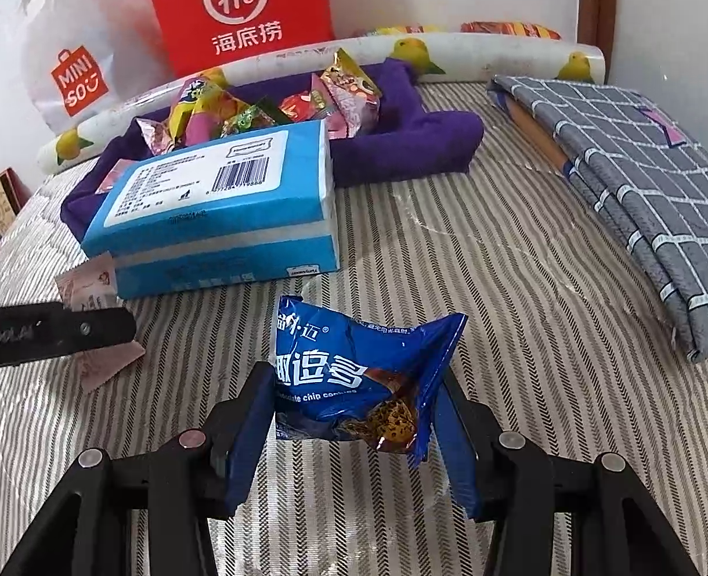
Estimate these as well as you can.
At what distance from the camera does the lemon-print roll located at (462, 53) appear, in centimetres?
35.6 centimetres
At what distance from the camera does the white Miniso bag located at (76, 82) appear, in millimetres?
335 millimetres
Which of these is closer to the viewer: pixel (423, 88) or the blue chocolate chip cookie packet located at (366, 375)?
the blue chocolate chip cookie packet located at (366, 375)
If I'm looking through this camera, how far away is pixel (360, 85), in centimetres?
27.4 centimetres
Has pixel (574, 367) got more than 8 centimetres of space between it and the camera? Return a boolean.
true
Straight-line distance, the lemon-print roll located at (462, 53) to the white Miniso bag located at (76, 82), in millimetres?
538 millimetres
